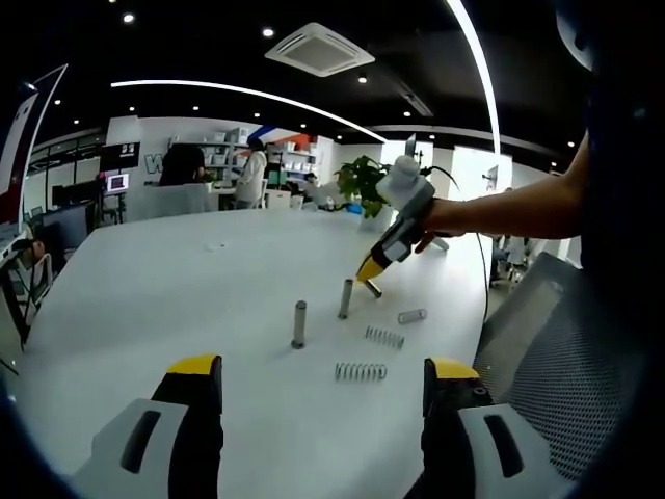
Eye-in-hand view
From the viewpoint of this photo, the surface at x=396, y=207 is 0.30 meters away.
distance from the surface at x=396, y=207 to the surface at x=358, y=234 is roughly 0.57 meters
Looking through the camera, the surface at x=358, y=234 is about 0.87 meters away.
